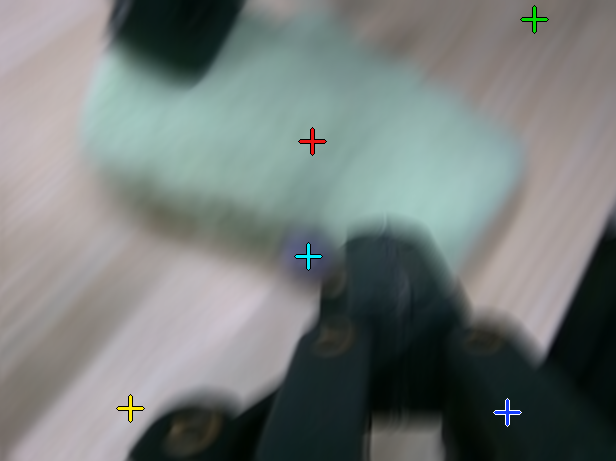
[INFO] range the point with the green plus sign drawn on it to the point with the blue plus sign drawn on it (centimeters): 17
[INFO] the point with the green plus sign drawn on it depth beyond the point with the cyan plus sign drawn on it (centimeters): 5
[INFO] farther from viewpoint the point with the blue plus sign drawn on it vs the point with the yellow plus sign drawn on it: point with the yellow plus sign drawn on it
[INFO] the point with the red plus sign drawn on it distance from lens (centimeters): 11
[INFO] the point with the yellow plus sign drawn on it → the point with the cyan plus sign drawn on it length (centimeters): 6
